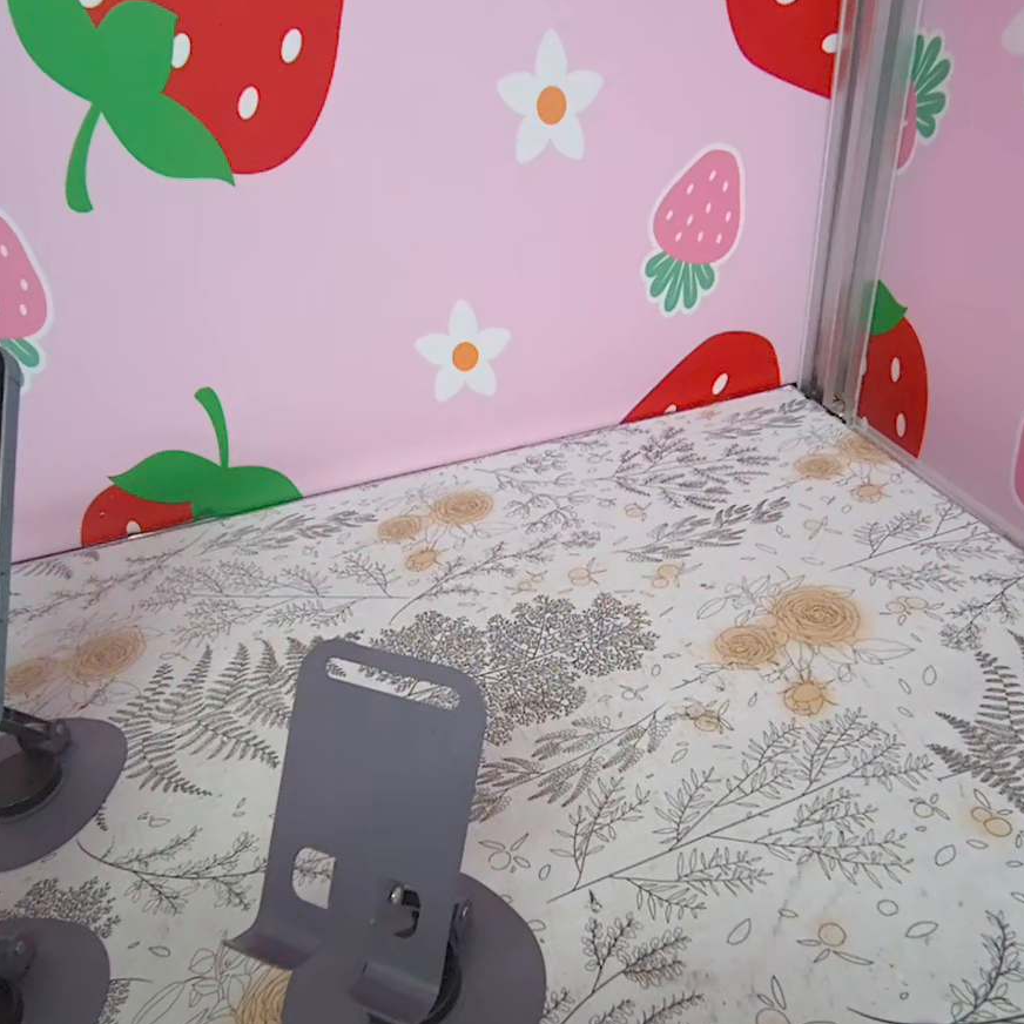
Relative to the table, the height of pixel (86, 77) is 23 cm.
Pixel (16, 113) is 22 cm above the table.
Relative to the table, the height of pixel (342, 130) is 19 cm.
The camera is 25 cm above the table.
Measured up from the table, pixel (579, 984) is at 0 cm.
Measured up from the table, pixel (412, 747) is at 10 cm.
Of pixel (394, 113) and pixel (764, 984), pixel (394, 113) is higher.
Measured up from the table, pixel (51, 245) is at 16 cm.
